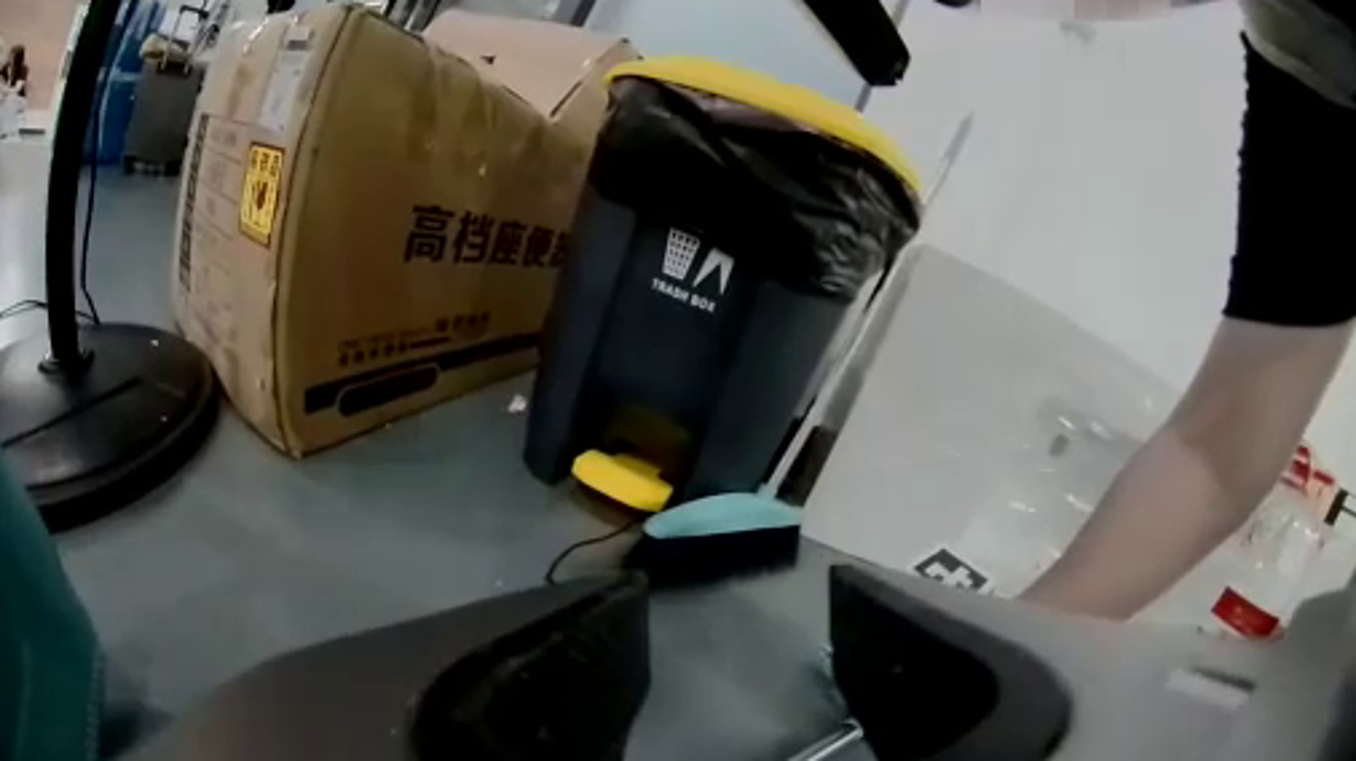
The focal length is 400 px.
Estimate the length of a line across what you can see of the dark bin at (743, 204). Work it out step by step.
True span ~ 31.8 cm
Edge pixels: (569, 257), (836, 325)
Span in pixels = sqrt((836 - 569)**2 + (325 - 257)**2) = 276 px
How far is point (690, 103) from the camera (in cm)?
34.5
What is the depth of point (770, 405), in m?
0.465
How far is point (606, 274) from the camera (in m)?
0.439
